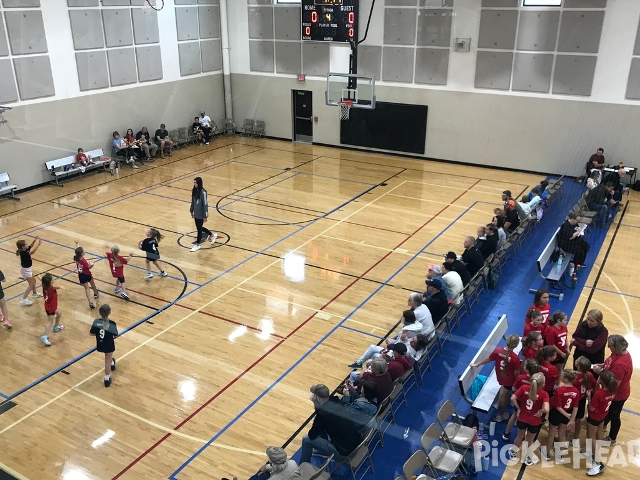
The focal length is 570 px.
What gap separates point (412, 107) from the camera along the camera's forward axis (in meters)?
21.4

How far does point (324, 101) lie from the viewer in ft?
75.7

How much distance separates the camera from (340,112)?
2276 cm

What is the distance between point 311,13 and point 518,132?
27.0 feet

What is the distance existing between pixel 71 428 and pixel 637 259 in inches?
487

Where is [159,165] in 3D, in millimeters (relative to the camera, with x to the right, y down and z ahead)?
(-5917, -2735, 20903)

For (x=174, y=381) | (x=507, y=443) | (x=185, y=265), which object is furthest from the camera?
(x=185, y=265)

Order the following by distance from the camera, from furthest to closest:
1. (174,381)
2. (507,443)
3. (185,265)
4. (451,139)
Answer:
(451,139) → (185,265) → (174,381) → (507,443)

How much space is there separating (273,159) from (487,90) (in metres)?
8.24

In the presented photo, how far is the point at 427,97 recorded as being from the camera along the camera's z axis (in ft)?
69.0

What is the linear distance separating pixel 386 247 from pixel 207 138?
42.9 feet

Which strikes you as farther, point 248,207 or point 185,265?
point 248,207

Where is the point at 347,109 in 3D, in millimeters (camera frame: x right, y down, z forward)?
(1094, -5134, 22324)

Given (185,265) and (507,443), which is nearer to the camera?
(507,443)

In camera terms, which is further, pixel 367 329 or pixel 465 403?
pixel 367 329

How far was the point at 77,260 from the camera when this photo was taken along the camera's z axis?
1058 cm

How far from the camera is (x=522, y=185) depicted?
18.7m

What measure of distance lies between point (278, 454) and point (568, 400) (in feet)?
11.6

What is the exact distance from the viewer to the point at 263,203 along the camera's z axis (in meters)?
16.8

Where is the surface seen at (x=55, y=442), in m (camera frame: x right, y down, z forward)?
(-3.56, 2.73, 7.60)

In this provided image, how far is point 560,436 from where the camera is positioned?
7268 mm

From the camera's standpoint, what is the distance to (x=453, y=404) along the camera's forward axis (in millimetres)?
8219

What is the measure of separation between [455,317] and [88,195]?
40.6ft
